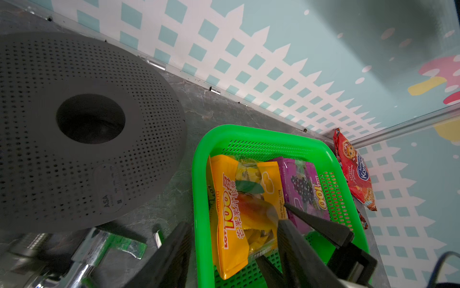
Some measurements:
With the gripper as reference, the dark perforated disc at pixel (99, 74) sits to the left.
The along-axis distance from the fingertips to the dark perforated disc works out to 14.0 cm.
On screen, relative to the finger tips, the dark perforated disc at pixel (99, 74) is higher.
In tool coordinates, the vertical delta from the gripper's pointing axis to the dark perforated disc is 6.7 cm up.
